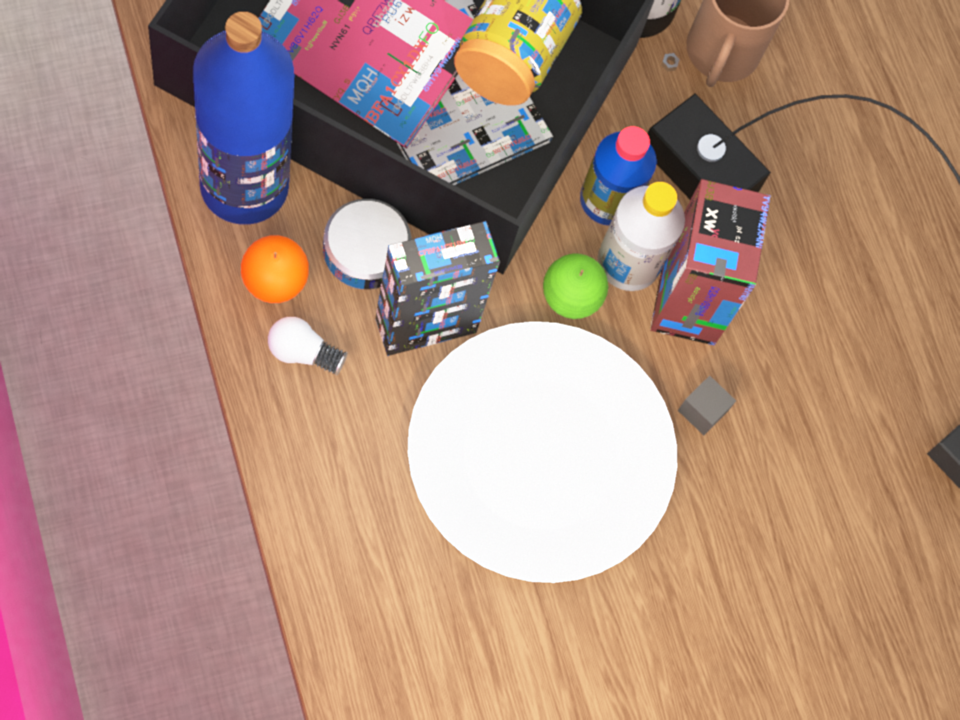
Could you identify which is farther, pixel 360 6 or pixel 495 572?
pixel 360 6

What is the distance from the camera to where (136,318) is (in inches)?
96.32

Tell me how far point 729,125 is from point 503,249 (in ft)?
1.001

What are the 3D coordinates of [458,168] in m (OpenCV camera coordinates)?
(-0.021, -0.191, 1.884)

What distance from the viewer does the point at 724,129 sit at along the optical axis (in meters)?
1.896

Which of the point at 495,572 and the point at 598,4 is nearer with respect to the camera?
the point at 495,572

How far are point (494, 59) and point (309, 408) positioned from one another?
1.226 feet

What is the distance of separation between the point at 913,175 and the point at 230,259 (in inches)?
27.95

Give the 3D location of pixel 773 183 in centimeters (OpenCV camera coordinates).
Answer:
(30.1, -18.1, 193.8)

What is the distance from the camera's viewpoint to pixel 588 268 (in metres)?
1.819

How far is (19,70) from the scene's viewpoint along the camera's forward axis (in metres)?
2.545

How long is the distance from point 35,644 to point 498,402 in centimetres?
48.5

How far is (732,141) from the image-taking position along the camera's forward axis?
1.893 metres

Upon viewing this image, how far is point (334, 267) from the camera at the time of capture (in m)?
1.825

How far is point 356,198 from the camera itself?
1.879m

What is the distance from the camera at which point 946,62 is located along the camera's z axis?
6.596 feet

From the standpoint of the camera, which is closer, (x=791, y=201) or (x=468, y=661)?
(x=468, y=661)
